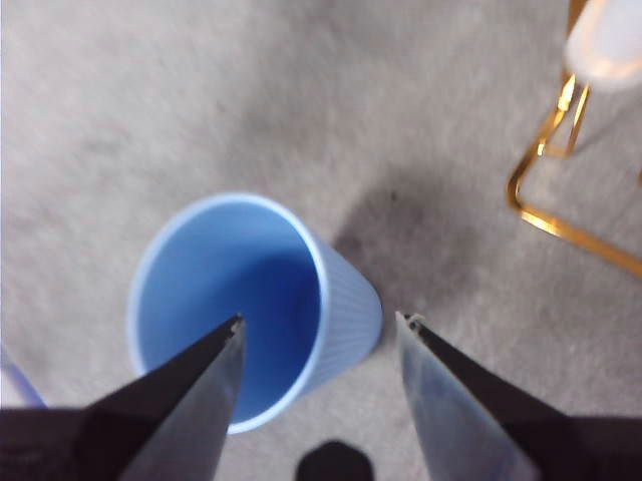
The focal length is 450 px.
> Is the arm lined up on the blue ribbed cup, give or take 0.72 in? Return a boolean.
false
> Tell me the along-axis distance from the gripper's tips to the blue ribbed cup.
3.1 in
